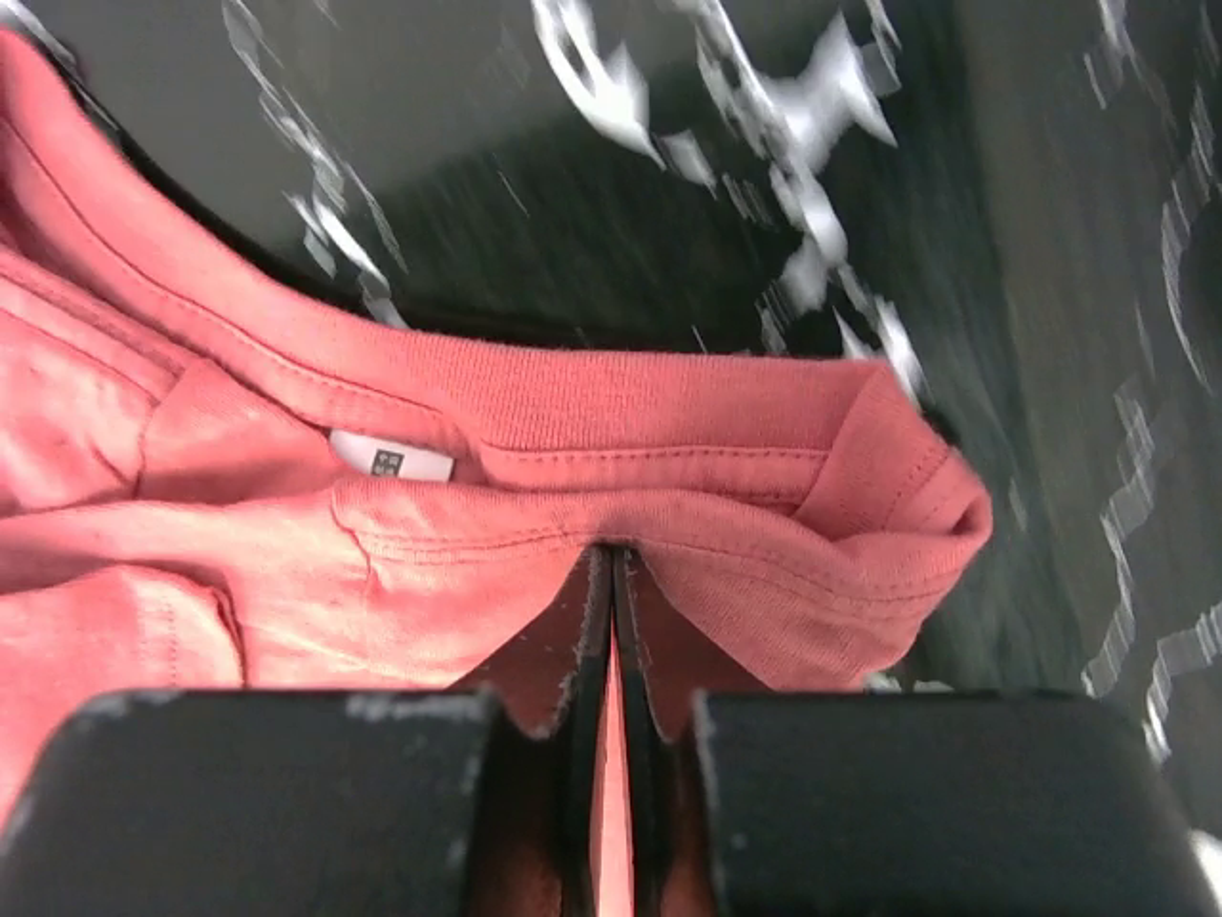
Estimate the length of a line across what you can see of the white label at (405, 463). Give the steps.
True size ≈ 2.4 cm
Edge pixels: (333, 447), (450, 473)
Size in pixels = √((450 - 333)² + (473 - 447)²) = 120 px
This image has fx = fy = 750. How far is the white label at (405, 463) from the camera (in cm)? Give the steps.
Depth = focal length × true size / size in pixels = 750 × 2.4 / 120 = 15.0 cm
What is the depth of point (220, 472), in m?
0.150
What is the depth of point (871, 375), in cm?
12.4
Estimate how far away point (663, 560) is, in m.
0.133
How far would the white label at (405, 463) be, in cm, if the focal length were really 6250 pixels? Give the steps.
Depth = focal length × true size / size in pixels = 6250 × 2.4 / 120 = 125.0 cm
